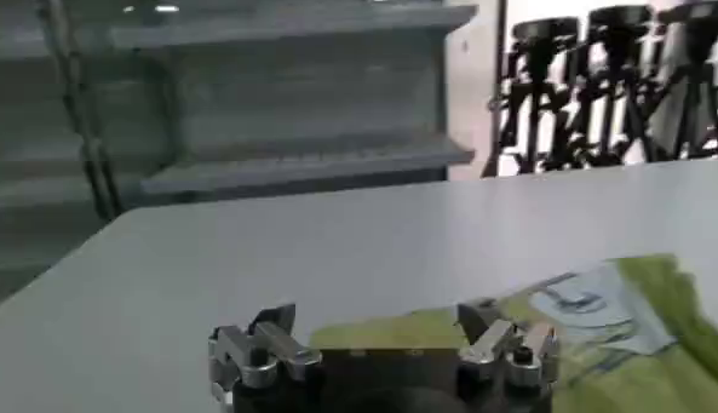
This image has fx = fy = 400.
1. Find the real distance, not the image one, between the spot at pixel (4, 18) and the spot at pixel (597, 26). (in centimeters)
Approximately 177.6 cm.
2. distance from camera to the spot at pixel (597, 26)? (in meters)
Roughly 1.156 m.
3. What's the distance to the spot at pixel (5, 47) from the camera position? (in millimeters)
I'd say 923 mm.
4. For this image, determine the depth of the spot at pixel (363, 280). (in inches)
Roughly 15.1 in from the viewpoint.
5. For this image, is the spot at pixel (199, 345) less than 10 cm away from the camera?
No.
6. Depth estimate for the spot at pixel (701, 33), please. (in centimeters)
Roughly 122.4 cm from the viewpoint.
